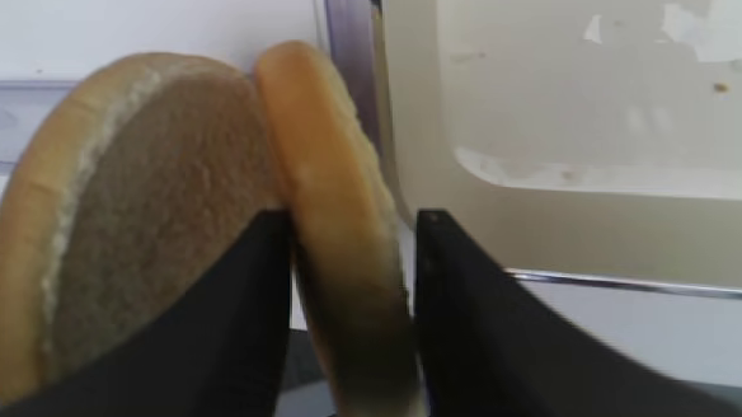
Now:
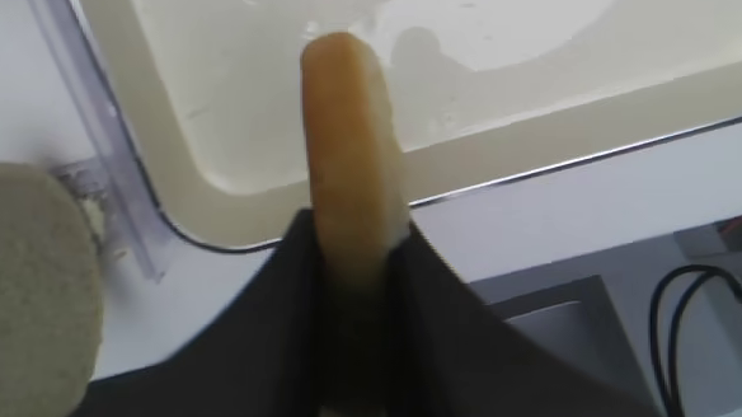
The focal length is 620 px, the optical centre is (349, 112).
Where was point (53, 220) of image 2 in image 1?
[246, 151]
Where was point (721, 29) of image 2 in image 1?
out of view
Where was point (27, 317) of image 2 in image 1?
[190, 279]
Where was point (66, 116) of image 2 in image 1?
[291, 13]
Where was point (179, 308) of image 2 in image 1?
hidden
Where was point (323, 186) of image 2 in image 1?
moved
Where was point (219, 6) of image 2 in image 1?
out of view
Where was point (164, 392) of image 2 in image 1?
on the gripper
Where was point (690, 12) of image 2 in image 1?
out of view
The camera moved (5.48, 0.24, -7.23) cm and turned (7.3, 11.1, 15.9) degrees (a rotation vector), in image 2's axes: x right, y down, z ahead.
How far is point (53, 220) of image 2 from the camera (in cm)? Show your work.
In image 1: (246, 151)
Lens distortion: small
Without the rotation = (246, 151) rotated by (-7.3, -11.1, -15.9) degrees = (142, 281)
Parallax in x = 142 − 53 = 89 px
Pixels from centre = 142 − 349 = -207 px
Depth = (focal length × move right − pixels from centre × move ahead) ÷ parallax = (620 × 5.48 − (-207) × (-7.23)) ÷ 89 = (3397.6 − 1496.61) ÷ 89 = 1900.99 ÷ 89 = 21.4 cm
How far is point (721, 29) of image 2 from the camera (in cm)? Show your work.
In image 1: out of view, so can't triangulate
Depth by eye ≈ 22.9 cm
